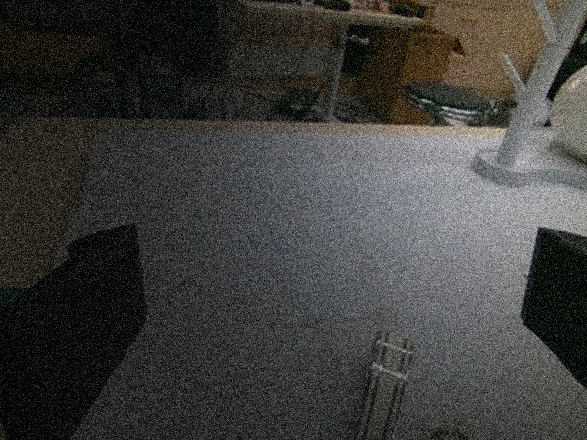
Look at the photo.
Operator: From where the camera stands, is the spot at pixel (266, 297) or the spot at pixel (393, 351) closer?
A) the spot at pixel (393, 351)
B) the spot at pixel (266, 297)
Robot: A
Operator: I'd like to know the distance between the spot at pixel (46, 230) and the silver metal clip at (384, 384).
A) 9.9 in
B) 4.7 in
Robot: A
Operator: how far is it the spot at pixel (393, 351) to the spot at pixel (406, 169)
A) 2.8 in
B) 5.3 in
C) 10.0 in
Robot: C
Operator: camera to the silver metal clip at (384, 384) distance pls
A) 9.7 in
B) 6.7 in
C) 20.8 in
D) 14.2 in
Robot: B
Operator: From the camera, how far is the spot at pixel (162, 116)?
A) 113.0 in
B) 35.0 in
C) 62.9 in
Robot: C
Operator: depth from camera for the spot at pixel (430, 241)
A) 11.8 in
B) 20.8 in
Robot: A
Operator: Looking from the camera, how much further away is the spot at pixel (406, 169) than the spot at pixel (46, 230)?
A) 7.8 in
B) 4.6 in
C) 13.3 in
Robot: B
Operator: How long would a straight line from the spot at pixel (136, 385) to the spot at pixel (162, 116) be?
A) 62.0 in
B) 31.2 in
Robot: A
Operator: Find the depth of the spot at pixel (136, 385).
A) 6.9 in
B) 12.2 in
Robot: A
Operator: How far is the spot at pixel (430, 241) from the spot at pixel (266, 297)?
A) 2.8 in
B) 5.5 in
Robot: B
